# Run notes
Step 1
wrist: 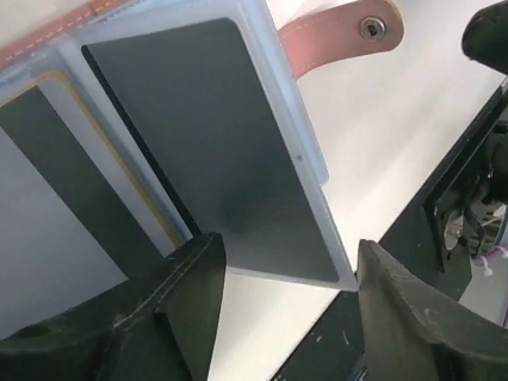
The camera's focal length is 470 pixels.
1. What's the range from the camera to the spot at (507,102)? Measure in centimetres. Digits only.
35.5
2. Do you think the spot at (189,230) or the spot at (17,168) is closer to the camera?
spot at (17,168)
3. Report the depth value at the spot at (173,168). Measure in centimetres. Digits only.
14.4
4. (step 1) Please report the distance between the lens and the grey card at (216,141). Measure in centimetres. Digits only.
12.5
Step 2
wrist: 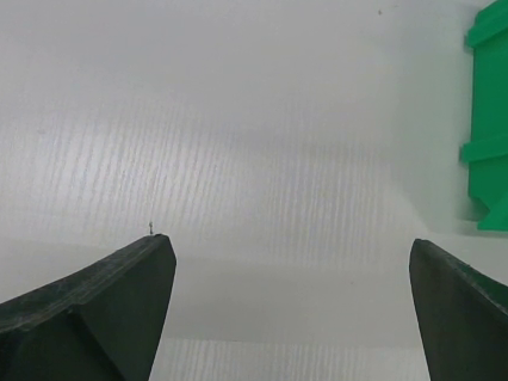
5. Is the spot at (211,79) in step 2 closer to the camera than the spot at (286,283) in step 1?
no
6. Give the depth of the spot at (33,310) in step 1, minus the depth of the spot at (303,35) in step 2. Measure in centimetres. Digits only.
-18.3
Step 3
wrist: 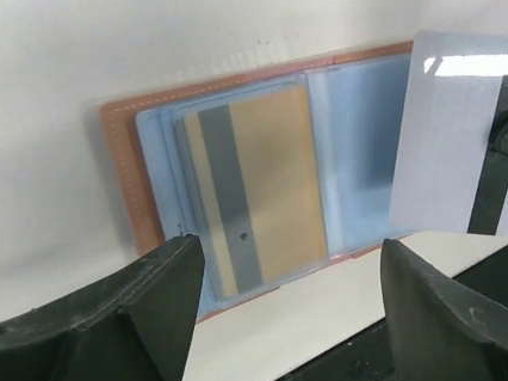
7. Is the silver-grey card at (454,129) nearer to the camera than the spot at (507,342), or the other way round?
spot at (507,342)
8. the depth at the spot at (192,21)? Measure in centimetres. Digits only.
18.0
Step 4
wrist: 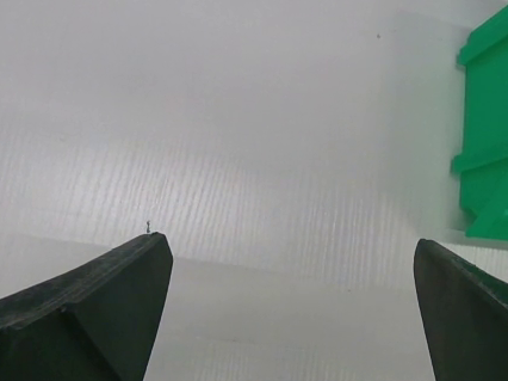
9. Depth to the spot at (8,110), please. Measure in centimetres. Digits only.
30.2
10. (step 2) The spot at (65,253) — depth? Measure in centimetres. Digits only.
27.3
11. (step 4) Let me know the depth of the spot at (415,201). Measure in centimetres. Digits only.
33.7
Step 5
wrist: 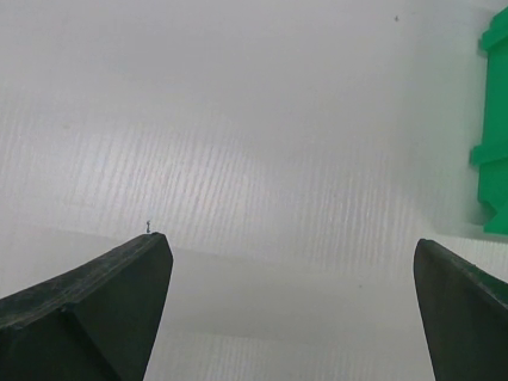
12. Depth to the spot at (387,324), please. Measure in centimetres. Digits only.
30.7
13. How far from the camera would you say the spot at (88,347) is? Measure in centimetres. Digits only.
10.0
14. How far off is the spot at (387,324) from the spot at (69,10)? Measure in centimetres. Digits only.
28.8
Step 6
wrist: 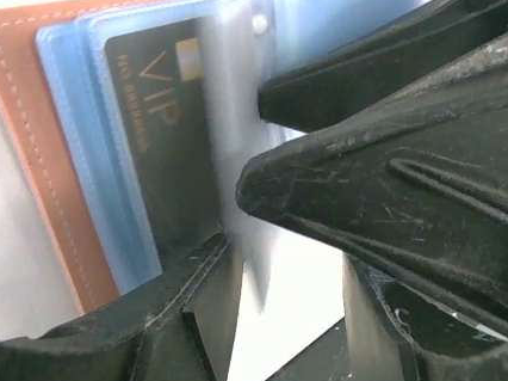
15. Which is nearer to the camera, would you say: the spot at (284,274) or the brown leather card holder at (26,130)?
brown leather card holder at (26,130)
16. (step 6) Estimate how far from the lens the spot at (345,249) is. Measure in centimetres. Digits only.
10.6
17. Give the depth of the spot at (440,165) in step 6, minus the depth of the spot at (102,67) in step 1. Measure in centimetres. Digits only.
-3.6
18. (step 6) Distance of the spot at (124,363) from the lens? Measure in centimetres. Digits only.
6.0
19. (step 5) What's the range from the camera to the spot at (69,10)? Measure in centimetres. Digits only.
30.3
